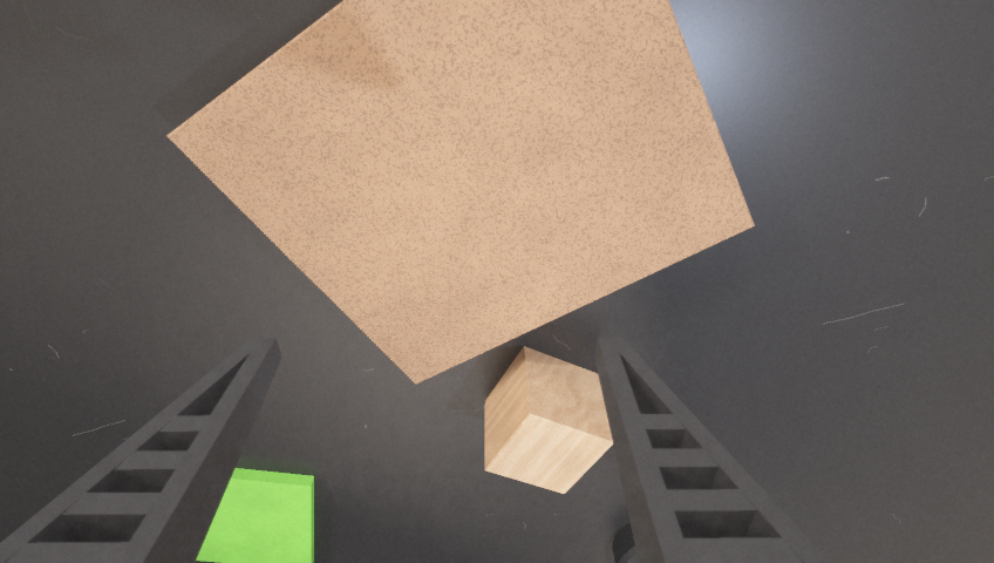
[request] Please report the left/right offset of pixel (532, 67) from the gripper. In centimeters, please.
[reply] 2.5 cm to the right.
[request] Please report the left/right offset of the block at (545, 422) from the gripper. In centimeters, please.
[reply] 3.5 cm to the right.
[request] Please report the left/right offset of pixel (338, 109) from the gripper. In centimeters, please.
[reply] 4.2 cm to the left.
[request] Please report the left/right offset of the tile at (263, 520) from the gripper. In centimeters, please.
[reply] 14.3 cm to the left.
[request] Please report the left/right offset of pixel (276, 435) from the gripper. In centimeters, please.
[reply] 11.8 cm to the left.
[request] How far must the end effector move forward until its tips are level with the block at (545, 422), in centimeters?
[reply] About 8.8 cm, forward only.
